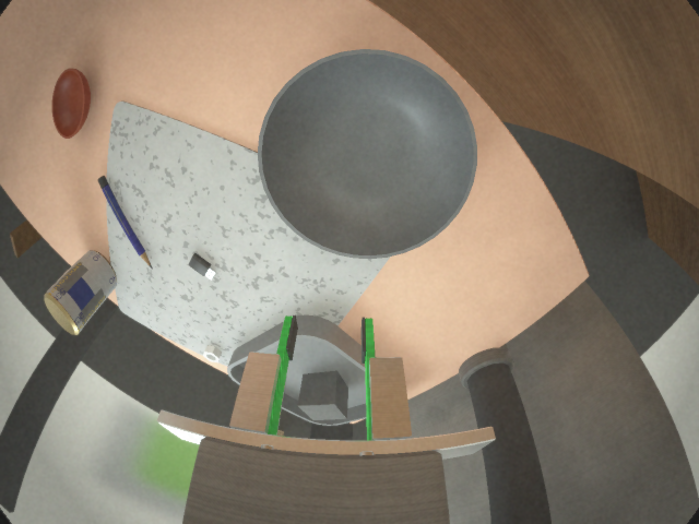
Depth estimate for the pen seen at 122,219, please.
It's 22.8 centimetres away.
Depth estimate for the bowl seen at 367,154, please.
It's 19.7 centimetres away.
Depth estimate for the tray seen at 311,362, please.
It's 35.7 centimetres away.
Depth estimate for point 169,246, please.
It's 25.7 centimetres away.
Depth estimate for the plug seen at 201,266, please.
It's 26.1 centimetres away.
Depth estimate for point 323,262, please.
It's 26.2 centimetres away.
